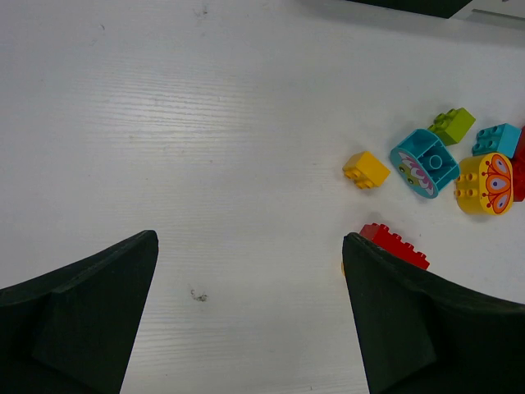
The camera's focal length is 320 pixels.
**After turning the printed photo 360 degrees, which side of the orange-yellow lego at pixel 484,184 is the yellow brick at pixel 363,168 on, left or right?**
Left

**With the gripper at the image centre, which of its sides is more likely to bump the small green brick at pixel 451,126, left or right?**
Right

**Camera's view: is leftward or rightward the way to push the orange-yellow lego at pixel 484,184 so it ends up touching the yellow brick at pixel 363,168?**
Leftward

